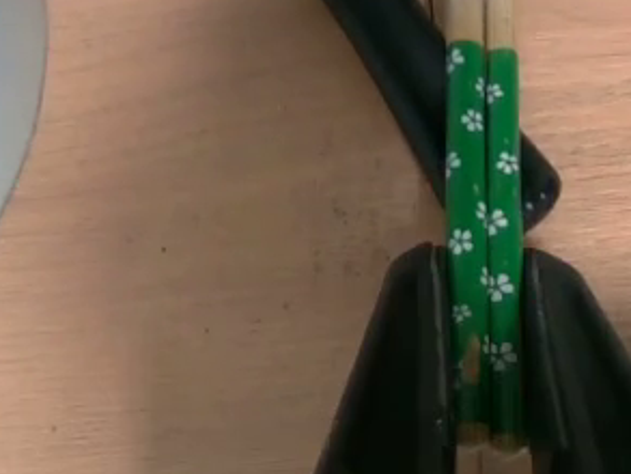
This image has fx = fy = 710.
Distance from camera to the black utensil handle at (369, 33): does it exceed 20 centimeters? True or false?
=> False
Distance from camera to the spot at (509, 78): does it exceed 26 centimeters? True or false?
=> False
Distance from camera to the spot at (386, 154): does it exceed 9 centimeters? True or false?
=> True
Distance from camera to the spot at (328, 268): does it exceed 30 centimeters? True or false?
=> False
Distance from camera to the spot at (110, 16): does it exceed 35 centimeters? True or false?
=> False
